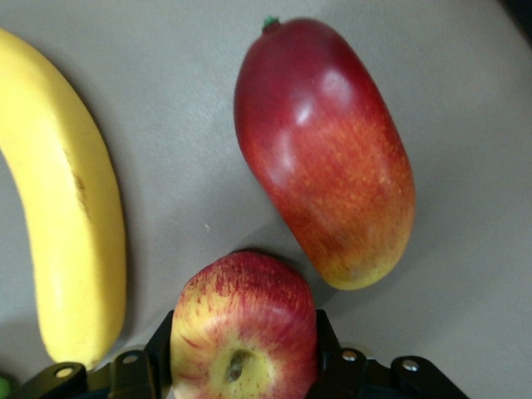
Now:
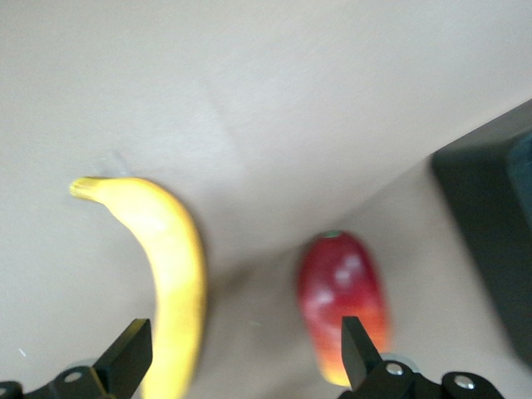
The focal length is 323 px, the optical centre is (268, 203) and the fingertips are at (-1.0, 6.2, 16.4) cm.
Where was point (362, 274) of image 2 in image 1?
[346, 88]
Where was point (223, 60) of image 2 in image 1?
out of view
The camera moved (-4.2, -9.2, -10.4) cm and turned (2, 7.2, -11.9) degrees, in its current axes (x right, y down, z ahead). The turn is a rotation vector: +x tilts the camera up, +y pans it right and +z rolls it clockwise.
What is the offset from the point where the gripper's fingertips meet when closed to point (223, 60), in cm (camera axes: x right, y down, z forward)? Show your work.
Same point in image 1: out of view, so can't triangulate
Depth by eye ~ 25.2 cm
Right of the camera = (x - centre x) * depth / focal length = (223 - 268) * 25.2 / 323 = -3.5 cm
Down from the camera = (y - centre y) * depth / focal length = (60 - 203) * 25.2 / 323 = -11.2 cm
Offset = (right, down, depth) - fingertips = (-3.5, -11.2, 25.2) - (-1.0, 6.2, 16.4) = (-2.5, -17.4, 8.8) cm
Would closing now pinch that exact spot? no
